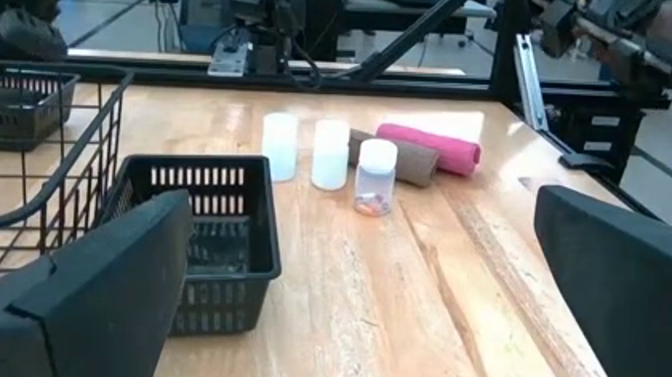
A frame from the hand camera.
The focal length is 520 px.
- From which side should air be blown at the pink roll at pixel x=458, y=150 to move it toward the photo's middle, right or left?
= right
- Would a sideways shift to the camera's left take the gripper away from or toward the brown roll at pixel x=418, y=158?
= away from
